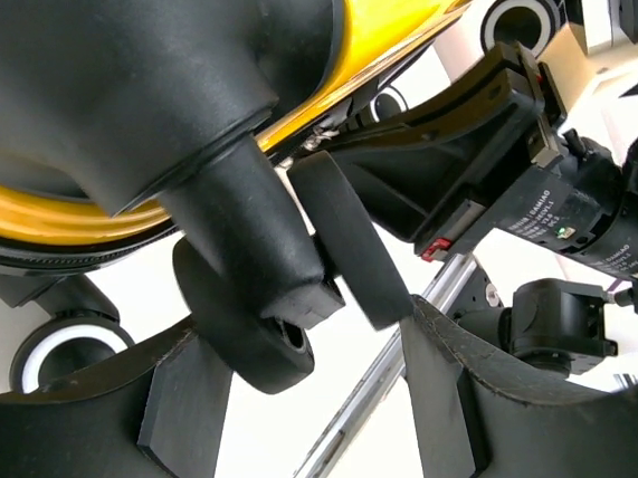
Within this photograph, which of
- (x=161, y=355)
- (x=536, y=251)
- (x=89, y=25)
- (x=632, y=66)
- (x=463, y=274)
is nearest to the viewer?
(x=89, y=25)

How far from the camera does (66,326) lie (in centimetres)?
23.3

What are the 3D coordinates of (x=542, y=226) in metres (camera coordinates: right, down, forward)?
(0.115, -0.007, 0.220)

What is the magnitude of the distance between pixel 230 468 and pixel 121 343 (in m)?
0.12

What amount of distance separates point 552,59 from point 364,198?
11.1 cm

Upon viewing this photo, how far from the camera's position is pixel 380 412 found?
1.256 feet

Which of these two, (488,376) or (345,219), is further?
(345,219)

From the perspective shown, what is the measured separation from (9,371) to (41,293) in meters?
0.04

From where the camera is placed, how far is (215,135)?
0.255ft

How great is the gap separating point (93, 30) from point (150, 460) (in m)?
0.07

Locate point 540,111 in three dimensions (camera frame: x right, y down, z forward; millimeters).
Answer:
(93, -54, 181)

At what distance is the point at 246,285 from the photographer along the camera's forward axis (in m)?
0.10

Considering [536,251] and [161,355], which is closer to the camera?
[161,355]

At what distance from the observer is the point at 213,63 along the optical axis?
0.258ft

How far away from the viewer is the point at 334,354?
36.6 centimetres

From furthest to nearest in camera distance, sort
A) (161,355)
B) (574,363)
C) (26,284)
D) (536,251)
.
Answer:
(536,251), (574,363), (26,284), (161,355)

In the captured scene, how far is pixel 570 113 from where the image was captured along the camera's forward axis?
182 millimetres

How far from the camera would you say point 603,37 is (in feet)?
0.55

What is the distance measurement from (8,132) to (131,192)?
24 millimetres

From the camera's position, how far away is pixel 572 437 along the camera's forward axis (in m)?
0.04

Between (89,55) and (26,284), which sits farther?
(26,284)

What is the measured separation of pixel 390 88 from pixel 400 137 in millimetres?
278

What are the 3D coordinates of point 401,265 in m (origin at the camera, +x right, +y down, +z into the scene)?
(0.085, 0.027, 0.447)
